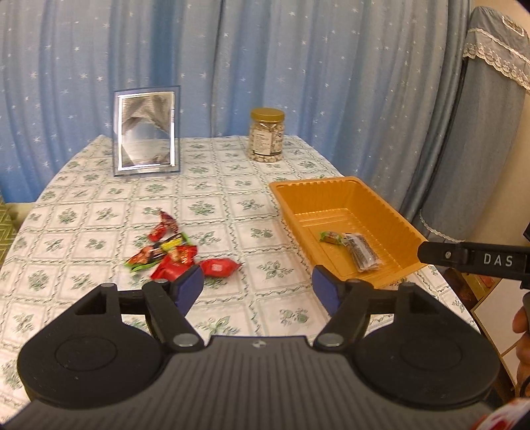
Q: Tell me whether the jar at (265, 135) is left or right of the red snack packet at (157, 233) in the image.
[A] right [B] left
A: [A] right
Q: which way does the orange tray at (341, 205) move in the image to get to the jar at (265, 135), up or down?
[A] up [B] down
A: [A] up
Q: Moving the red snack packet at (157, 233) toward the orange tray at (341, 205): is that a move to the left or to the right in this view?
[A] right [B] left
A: [A] right
